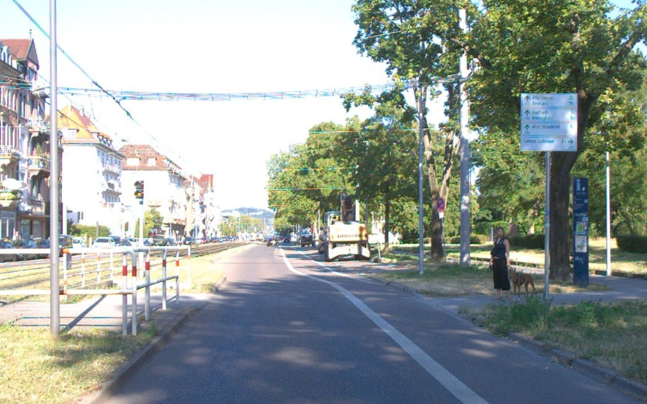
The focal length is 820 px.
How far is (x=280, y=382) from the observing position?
853 centimetres

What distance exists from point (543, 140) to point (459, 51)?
35.5 feet

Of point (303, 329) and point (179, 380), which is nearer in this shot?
point (179, 380)

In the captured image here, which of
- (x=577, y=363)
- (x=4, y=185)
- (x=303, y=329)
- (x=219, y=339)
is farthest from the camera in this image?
(x=4, y=185)

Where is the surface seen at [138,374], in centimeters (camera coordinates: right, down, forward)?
(-200, 178, 871)

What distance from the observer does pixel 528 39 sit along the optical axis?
822 inches

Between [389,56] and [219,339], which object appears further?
[389,56]

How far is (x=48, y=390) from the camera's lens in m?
6.95

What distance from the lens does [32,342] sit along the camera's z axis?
10070 millimetres

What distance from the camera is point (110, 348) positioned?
9.59 m

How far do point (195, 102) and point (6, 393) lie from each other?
27.9 m

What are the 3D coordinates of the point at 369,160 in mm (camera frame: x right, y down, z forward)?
(3196, -2798, 58072)

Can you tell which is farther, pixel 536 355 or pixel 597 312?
pixel 597 312

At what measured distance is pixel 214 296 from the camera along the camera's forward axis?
19851 mm

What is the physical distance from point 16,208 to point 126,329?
64087 mm

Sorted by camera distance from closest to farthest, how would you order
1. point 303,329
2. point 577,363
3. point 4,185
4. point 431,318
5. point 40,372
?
point 40,372 < point 577,363 < point 303,329 < point 431,318 < point 4,185

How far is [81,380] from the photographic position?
751cm

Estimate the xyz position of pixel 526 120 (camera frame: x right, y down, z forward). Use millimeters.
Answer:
(3712, -1414, 15169)

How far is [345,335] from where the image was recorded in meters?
12.8

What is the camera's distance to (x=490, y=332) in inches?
534

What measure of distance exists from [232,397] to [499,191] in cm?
4112

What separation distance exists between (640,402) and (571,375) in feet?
4.83

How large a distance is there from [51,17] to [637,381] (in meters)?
8.09
